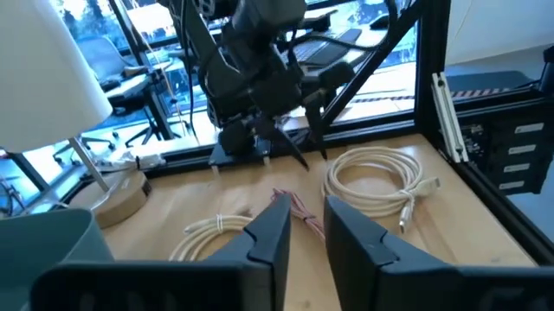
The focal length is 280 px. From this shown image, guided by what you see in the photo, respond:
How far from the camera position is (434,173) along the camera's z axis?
0.439 meters

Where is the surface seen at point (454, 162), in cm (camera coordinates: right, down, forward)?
(28.0, 0.7, 44.4)

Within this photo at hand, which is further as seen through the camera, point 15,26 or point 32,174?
point 32,174

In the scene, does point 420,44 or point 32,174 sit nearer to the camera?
point 420,44

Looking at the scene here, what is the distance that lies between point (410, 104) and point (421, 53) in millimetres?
148

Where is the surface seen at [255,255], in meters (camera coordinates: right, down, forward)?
(-0.005, 0.021, 0.061)

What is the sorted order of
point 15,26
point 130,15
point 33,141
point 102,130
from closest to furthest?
point 15,26 → point 33,141 → point 130,15 → point 102,130

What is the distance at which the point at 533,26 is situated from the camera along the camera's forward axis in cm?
272.7

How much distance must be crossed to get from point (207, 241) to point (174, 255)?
1.90 inches

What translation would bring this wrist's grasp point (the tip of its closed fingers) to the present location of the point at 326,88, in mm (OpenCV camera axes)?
(50, -108, 247)

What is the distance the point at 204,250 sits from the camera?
39.6cm

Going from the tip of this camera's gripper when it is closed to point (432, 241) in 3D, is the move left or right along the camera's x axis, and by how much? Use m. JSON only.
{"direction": "right", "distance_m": 0.176}

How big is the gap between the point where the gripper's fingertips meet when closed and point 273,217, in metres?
0.029

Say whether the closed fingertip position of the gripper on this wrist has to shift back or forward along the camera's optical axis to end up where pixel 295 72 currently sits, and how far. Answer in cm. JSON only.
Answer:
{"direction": "forward", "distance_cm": 21.1}

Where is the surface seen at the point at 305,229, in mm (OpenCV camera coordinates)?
(38, 101, 398)

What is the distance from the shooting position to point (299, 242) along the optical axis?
1.246 ft

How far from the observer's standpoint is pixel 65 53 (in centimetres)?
39.7

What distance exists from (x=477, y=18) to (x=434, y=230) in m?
3.324

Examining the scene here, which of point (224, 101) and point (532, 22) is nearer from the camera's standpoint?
point (224, 101)

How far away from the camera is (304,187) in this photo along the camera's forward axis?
0.476 meters

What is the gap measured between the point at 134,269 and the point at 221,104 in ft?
1.598

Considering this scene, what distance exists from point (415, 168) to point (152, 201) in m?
0.466

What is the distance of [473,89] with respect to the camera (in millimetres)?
2425

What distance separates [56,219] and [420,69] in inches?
22.59

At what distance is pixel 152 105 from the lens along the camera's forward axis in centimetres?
209.7

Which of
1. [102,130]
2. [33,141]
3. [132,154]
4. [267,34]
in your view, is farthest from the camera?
[102,130]

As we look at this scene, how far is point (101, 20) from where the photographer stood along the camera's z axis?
112.34 inches
